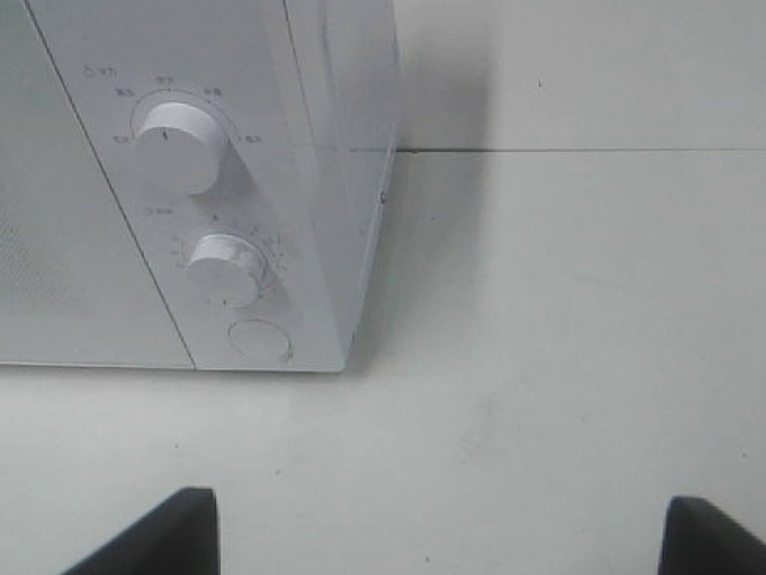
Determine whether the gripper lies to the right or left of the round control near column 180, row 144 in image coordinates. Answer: Right.
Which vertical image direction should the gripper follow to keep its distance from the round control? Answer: Down.
